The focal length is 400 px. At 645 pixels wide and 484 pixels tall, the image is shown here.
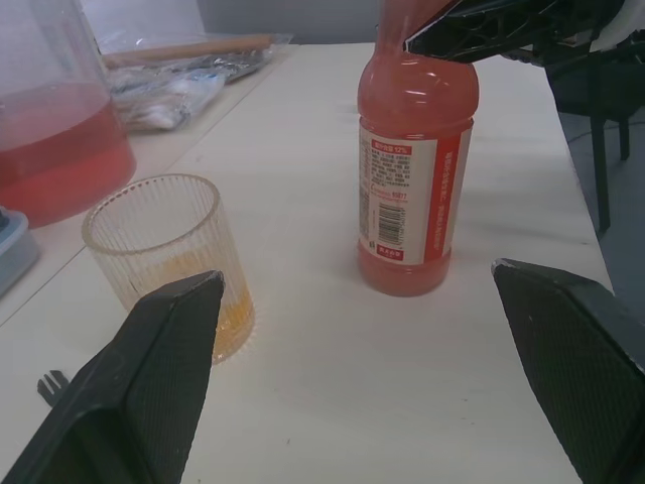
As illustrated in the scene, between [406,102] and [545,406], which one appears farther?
[406,102]

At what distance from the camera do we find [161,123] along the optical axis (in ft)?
1.536

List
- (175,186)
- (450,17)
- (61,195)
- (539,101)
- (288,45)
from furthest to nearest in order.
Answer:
1. (288,45)
2. (539,101)
3. (61,195)
4. (175,186)
5. (450,17)

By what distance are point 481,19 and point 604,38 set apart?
0.211 ft

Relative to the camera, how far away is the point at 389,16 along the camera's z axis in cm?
17.3

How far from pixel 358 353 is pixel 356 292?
0.046 meters

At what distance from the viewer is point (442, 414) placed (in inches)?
7.57

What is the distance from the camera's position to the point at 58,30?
0.312m

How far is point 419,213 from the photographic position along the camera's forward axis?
214 mm

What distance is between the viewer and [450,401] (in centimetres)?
19.7

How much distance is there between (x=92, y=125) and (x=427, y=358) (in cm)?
34.2

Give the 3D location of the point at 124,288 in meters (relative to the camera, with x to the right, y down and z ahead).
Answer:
(-0.097, 0.023, 0.193)

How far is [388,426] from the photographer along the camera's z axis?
0.627 feet

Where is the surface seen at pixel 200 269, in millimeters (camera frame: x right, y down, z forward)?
(-59, 14, 193)

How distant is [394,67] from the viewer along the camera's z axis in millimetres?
181

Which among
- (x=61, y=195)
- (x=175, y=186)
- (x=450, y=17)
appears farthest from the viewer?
(x=61, y=195)

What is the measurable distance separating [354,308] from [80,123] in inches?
11.36

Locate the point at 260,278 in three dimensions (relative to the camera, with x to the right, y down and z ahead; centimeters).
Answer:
(-4.3, 2.6, 28.1)

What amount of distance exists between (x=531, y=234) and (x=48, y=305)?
35.0cm

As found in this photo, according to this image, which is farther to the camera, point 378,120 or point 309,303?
point 309,303

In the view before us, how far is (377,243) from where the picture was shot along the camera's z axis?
9.23 inches

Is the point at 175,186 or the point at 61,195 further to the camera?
the point at 61,195

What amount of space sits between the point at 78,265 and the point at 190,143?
0.651 feet
